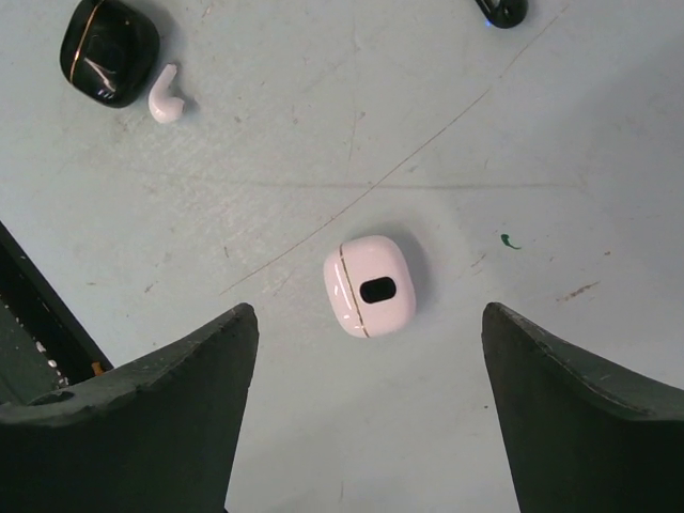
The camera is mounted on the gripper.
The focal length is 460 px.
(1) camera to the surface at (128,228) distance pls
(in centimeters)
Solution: roughly 28.6 cm
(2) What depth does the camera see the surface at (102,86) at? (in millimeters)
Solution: roughly 250 mm
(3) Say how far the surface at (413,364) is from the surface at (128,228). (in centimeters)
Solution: roughly 19.0 cm
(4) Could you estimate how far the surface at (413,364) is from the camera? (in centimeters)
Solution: roughly 26.8 cm
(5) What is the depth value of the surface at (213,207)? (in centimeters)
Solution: roughly 27.3 cm
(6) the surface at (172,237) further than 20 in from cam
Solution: nope
